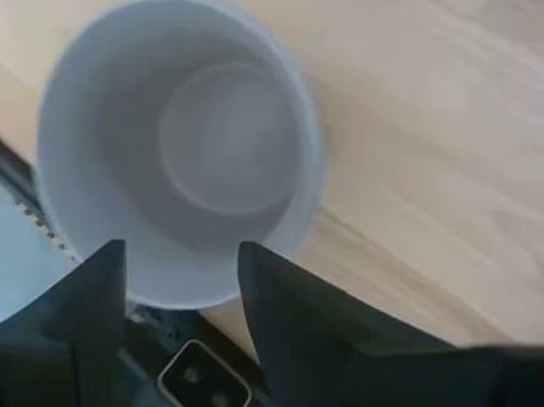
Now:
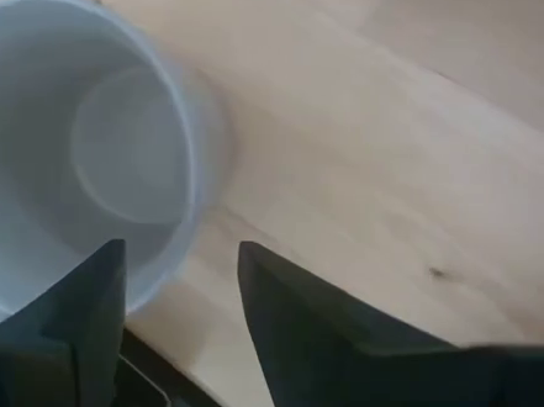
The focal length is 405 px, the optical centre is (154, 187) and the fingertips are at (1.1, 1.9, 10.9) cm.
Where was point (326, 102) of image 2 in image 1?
[431, 98]
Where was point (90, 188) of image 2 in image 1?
[177, 182]
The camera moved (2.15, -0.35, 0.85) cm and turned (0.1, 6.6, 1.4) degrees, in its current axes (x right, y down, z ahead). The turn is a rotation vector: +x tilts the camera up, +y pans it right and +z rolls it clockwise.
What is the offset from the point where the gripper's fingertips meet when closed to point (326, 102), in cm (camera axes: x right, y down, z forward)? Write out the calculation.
Same point in image 1: (431, 98)
Lens distortion: small
Without the rotation = (431, 98) rotated by (-0.1, -6.6, -1.4) degrees = (365, 99)
Shift in x = 365 − 326 = 39 px
Pixels from centre = 365 − 154 = 211 px
Depth = (focal length × move right − pixels from centre × move ahead) ÷ shift = (405 × 2.15 − 211 × 0.85) ÷ 39 = (870.75 − 179.35) ÷ 39 = 691.4 ÷ 39 = 17.7 cm
Right of the camera = (x − centre x) × depth ÷ focal length = (326 − 154) × 17.7 ÷ 405 = 7.5 cm
Down from the camera = (y − centre y) × depth ÷ focal length = (102 − 187) × 17.7 ÷ 405 = -3.7 cm
Offset = (right, down, depth) − fingertips = (7.5, -3.7, 17.7) − (1.1, 1.9, 10.9) = (6.4, -5.6, 6.8) cm
Between the fingers? no
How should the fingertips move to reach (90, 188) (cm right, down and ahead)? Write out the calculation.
Same point in image 1: (177, 182)
Lens distortion: small
Without the rotation = (177, 182) rotated by (-0.1, -6.6, -1.4) degrees = (130, 183)
Shift in x = 130 − 90 = 40 px
Pixels from centre = 130 − 154 = -24 px
Depth = (focal length × move right − pixels from centre × move ahead) ÷ shift = (405 × 2.15 − (-24) × 0.85) ÷ 40 = (870.75 − (-20.4)) ÷ 40 = 891.15 ÷ 40 = 22.3 cm
Right of the camera = (x − centre x) × depth ÷ focal length = (90 − 154) × 22.3 ÷ 405 = -3.5 cm
Down from the camera = (y − centre y) × depth ÷ focal length = (188 − 187) × 22.3 ÷ 405 = 0.1 cm
Offset = (right, down, depth) − fingertips = (-3.5, 0.1, 22.3) − (1.1, 1.9, 10.9) = (-4.6, -1.8, 11.4) cm
Between the fingers? no
